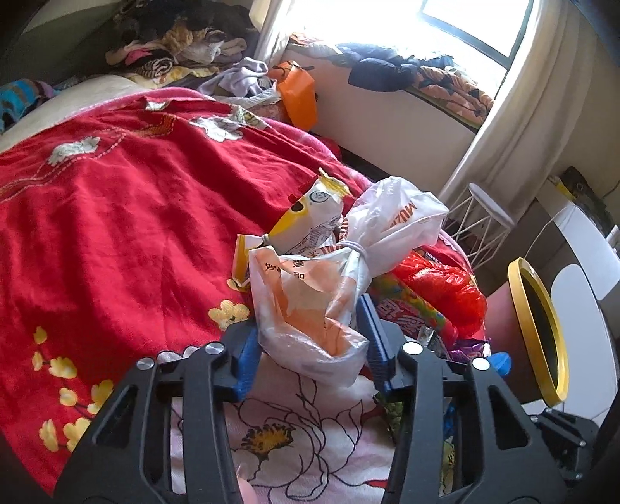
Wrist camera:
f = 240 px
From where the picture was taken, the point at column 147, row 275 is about 13.3 centimeters away.
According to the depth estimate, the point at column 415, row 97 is 110.4 centimeters from the camera.
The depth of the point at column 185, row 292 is 13.6 centimeters.
